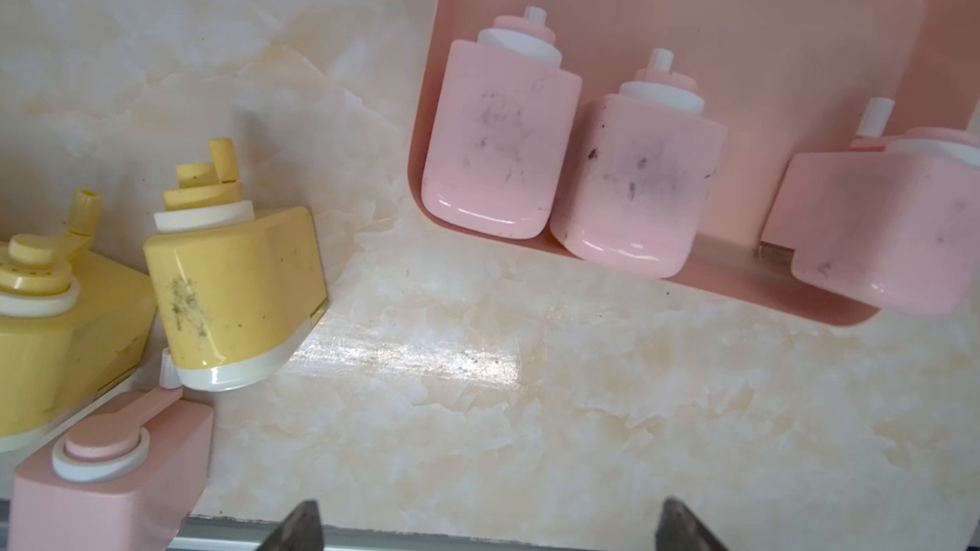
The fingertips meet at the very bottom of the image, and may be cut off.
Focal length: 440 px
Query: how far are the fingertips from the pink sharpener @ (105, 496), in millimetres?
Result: about 208 mm
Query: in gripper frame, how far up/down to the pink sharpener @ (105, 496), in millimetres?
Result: 83 mm down
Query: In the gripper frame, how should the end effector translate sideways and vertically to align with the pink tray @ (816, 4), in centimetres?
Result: 17.6 cm right and 10.5 cm up
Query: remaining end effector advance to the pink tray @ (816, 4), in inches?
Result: about 8.6 in
